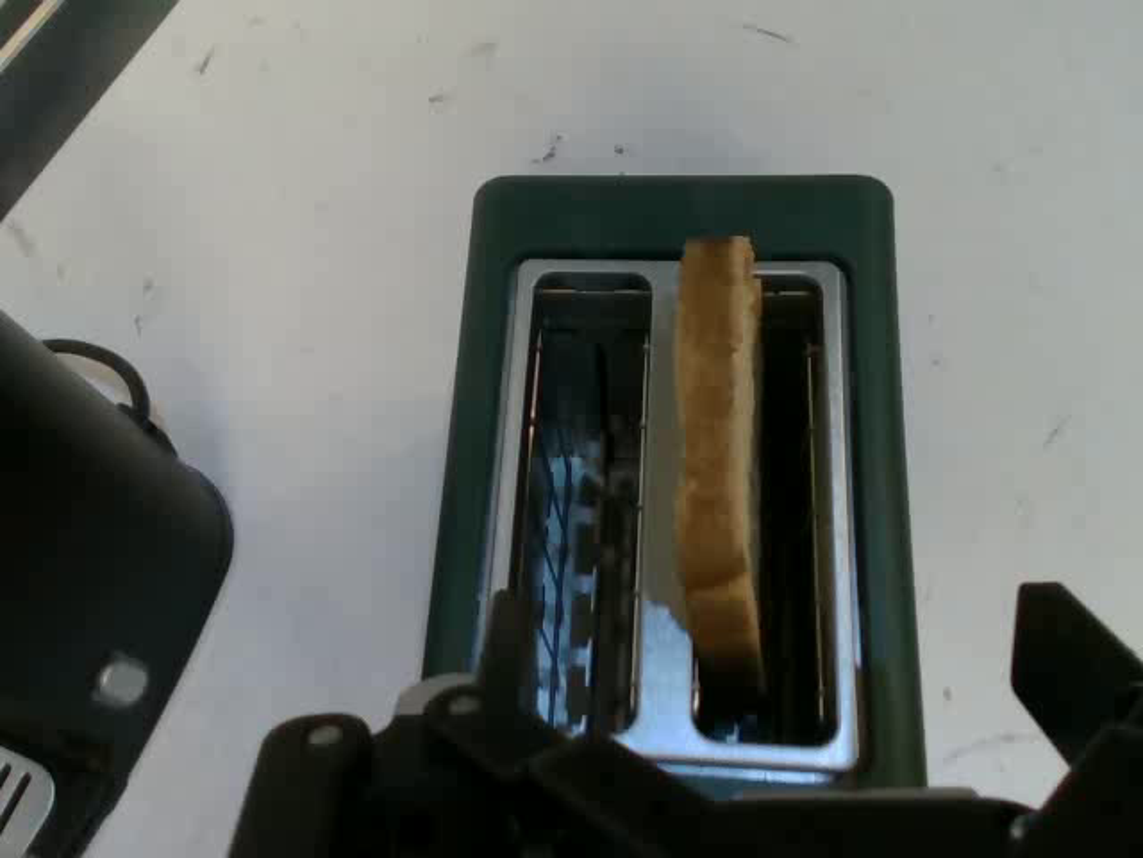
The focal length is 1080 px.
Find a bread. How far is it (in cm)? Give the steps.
Position in the image: (720, 294)
Edge pixels: (718, 238), (718, 680)
Size in the image = 680 - 238 = 442 px
Physical size ≈ 11.4 cm
Depth = focal length × physical size / size in the image = 1080 × 11.4 / 442 = 27.9 cm
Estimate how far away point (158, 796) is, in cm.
42.0
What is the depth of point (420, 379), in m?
0.48
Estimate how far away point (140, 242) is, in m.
0.52
